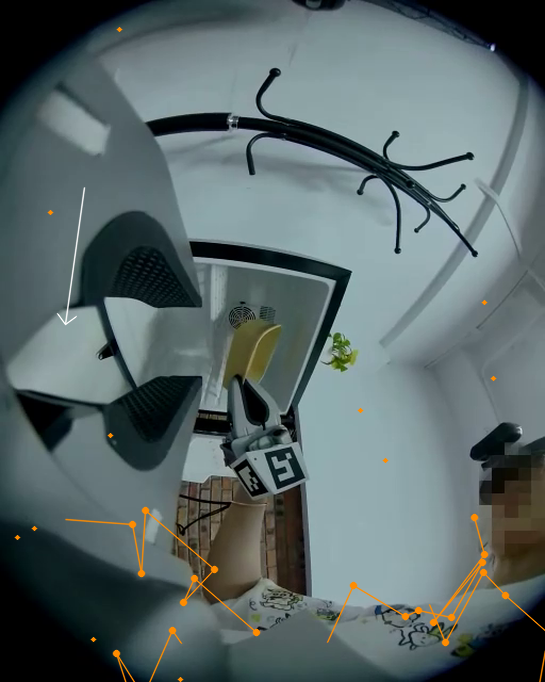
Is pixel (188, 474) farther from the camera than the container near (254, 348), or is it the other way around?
pixel (188, 474)

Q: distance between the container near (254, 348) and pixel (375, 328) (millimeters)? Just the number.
1009

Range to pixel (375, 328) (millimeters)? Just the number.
967

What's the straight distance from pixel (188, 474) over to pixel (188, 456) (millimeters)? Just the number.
165

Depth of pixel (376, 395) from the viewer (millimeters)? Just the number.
1027

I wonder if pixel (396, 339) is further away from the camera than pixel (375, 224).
Yes

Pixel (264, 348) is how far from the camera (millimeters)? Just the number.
366

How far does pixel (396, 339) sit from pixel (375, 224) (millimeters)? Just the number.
818

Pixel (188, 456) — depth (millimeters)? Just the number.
394

